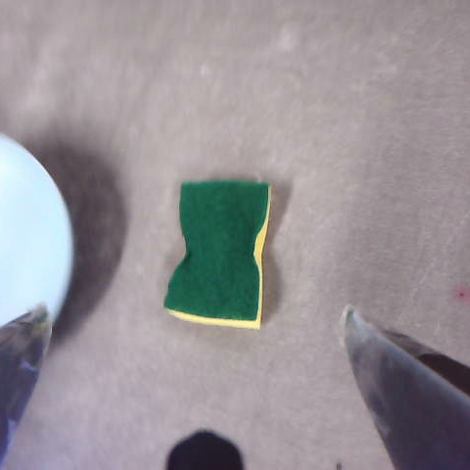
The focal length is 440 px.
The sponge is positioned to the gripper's right.
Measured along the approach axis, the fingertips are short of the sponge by 14.6 centimeters.
